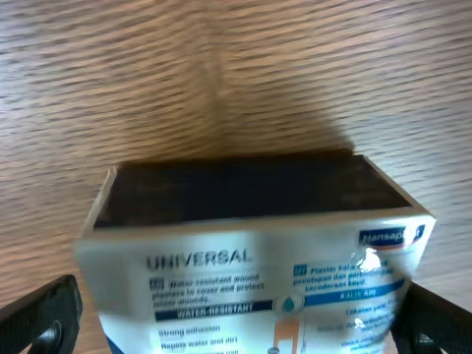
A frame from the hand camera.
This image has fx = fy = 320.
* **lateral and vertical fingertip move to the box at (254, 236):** 3 mm right, then 32 mm up
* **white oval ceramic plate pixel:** not in this picture
